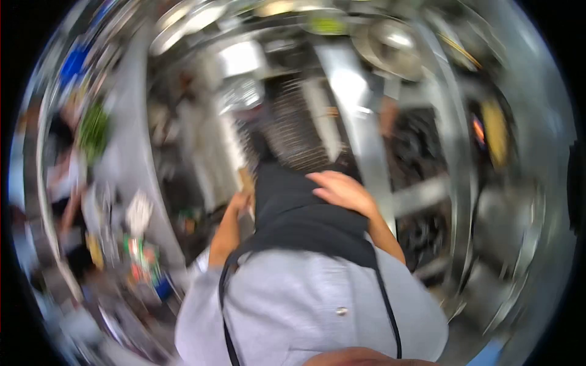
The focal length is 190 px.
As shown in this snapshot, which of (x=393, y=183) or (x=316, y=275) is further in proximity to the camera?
(x=393, y=183)

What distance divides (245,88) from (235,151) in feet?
1.647

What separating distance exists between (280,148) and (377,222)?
3.485ft

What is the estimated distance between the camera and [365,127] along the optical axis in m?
0.572

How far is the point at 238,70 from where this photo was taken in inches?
55.64

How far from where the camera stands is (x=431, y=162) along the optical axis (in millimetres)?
590

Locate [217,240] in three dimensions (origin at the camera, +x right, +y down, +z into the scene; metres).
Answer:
(-0.193, 0.130, 0.417)

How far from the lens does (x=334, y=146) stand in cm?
118.1

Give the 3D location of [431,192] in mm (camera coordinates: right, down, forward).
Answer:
(546, 19, 613)

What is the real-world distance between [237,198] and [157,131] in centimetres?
57.9

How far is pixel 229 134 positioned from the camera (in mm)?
1310

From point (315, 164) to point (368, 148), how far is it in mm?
719

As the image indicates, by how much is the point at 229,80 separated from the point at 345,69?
77.7 centimetres

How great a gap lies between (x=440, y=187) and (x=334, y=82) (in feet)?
1.937

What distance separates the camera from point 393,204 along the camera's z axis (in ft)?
2.073

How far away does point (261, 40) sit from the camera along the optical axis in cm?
76.7

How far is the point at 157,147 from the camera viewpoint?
0.705 meters

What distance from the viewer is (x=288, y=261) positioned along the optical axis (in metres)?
0.241

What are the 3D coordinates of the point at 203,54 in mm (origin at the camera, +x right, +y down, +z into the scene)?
(-798, -1146, 1152)
